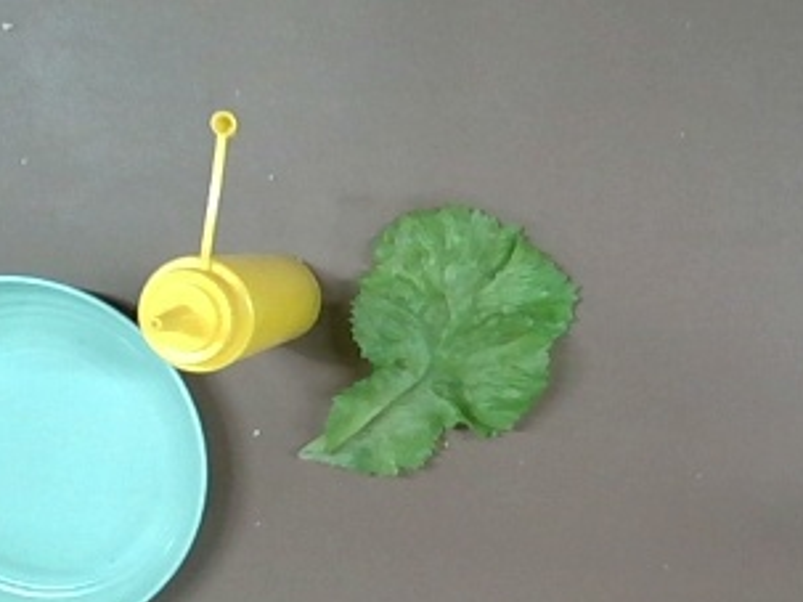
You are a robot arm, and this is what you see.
Determine the physical width of the leaf.
10.5 cm.
